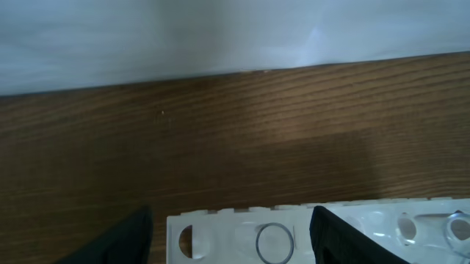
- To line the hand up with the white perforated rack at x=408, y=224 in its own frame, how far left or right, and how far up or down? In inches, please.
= 3.8 to the right, 1.2 down
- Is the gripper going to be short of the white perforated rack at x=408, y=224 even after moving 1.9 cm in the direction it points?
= yes
